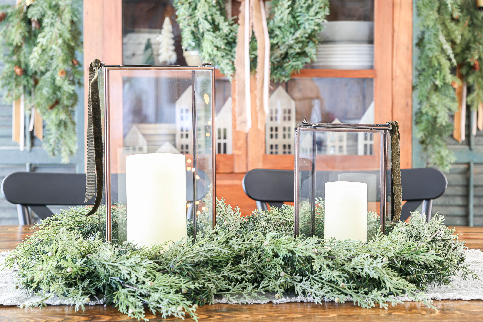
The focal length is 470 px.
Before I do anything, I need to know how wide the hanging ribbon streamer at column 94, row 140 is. I'd say 2.4 centimeters.
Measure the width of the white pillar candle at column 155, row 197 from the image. The white pillar candle at column 155, row 197: about 9.8 centimeters.
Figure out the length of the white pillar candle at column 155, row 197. I'd guess 15.0 centimeters.
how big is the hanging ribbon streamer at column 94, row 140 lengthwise 26.0 centimeters end to end.
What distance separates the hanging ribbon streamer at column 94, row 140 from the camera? It's roughly 78.3 centimeters from the lens.
